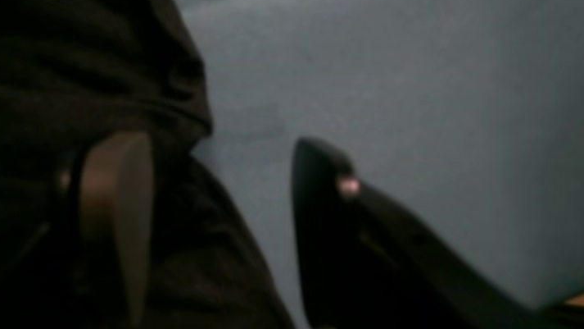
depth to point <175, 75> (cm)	16
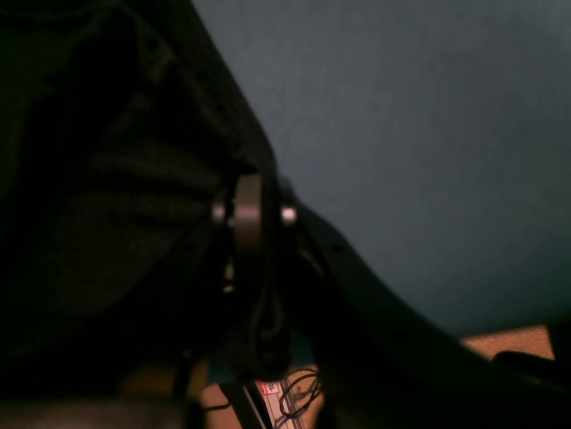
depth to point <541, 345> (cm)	72
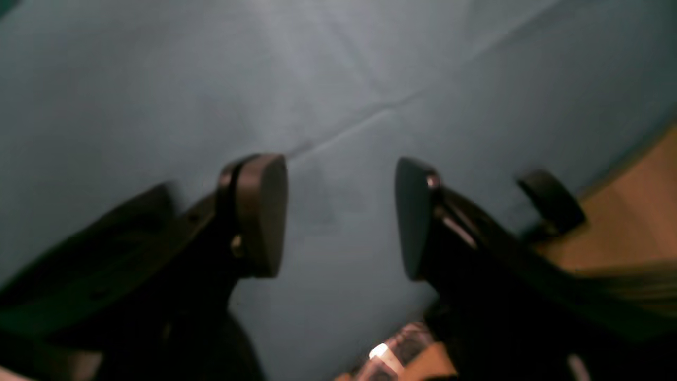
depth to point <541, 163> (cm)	28
